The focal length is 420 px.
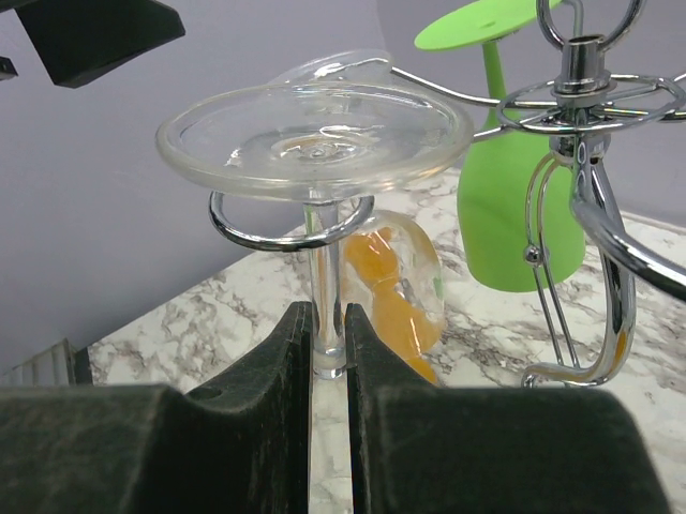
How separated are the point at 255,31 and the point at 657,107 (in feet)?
2.180

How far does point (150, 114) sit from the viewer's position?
61.9cm

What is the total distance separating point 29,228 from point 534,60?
29.47 inches

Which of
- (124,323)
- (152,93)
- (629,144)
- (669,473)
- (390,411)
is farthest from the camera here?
(124,323)

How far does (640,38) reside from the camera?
468 millimetres

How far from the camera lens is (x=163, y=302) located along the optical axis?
737 millimetres

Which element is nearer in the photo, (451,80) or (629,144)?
(629,144)

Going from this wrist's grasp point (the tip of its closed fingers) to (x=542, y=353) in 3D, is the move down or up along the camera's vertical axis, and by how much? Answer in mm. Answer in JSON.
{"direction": "down", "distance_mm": 79}

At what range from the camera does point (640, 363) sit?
40.2cm

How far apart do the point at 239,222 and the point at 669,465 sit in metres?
0.668

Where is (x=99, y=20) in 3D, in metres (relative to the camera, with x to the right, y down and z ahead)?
(-0.127, -0.123, 0.213)

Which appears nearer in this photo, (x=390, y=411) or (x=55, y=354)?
(x=390, y=411)

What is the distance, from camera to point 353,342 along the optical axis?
0.341 ft

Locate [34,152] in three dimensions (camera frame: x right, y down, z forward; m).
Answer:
(-0.418, -0.144, 0.557)

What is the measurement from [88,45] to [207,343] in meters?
0.439

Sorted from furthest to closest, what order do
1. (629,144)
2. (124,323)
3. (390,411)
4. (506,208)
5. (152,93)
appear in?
(124,323) → (152,93) → (629,144) → (506,208) → (390,411)

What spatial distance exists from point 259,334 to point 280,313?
0.143 ft

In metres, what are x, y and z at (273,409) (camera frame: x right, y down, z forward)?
(-0.012, 0.024, 0.068)

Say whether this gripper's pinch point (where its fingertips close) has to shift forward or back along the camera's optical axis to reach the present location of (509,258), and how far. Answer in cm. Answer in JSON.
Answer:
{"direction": "forward", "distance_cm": 11.2}

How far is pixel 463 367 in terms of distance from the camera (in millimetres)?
449

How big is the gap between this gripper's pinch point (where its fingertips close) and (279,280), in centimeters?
52.5

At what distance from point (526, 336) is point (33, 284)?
2.238ft

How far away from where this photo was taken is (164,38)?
0.217 metres

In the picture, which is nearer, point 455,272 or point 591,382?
point 591,382

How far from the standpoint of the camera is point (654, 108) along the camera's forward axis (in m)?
0.127

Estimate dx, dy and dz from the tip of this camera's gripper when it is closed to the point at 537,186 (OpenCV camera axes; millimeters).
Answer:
(109, -59, 76)

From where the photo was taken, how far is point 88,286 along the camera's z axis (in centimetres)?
66.0
